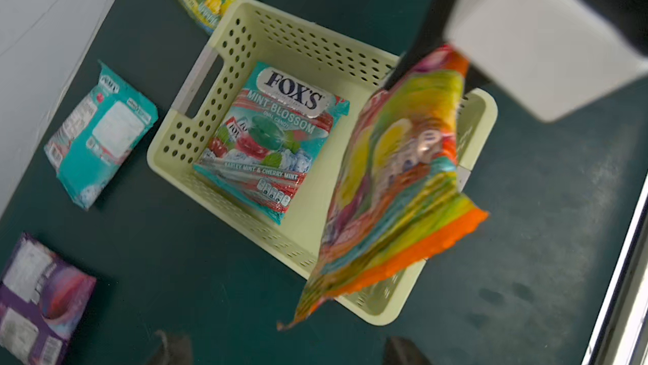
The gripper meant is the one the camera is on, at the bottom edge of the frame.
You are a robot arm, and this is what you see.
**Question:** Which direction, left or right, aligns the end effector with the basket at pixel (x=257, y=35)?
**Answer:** Confirmed: left.

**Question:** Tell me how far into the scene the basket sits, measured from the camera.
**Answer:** I'd say 427 millimetres.

